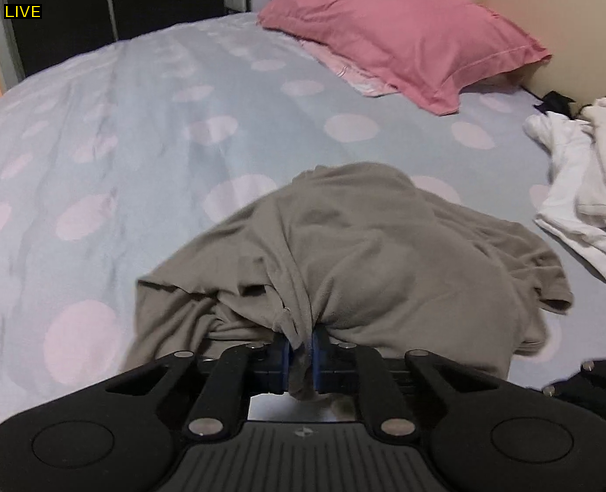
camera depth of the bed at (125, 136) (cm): 38.7
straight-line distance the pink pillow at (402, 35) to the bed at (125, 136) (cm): 47.5
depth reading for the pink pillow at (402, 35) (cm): 46.3
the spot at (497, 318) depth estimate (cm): 14.5
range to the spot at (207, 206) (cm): 28.7
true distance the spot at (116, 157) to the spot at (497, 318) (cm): 41.9
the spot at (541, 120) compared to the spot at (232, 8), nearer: spot at (541, 120)
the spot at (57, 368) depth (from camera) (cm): 17.5
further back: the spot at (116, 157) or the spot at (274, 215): spot at (116, 157)
